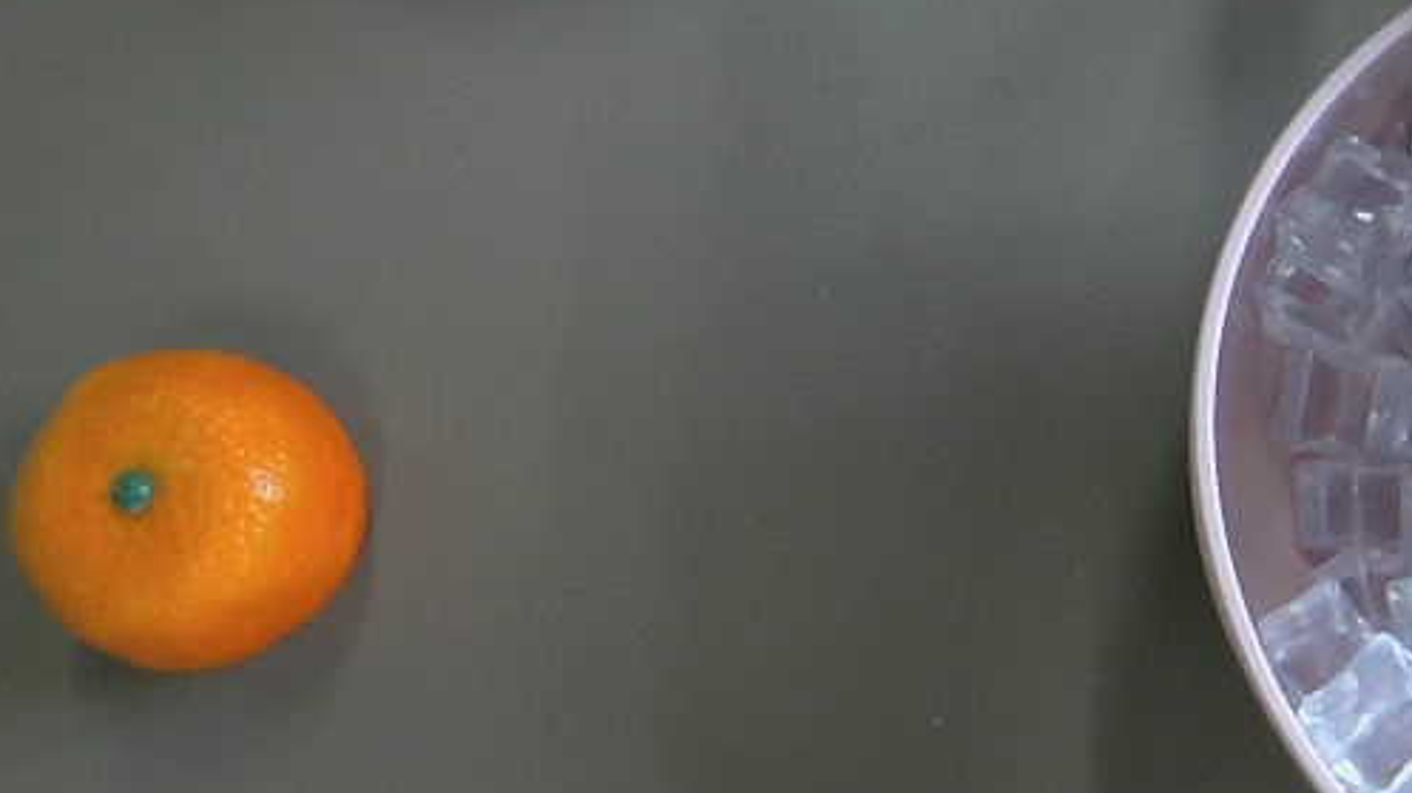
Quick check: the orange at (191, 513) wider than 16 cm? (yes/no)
no

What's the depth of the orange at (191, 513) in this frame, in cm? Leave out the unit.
28.1

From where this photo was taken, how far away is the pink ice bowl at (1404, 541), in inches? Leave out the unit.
11.2

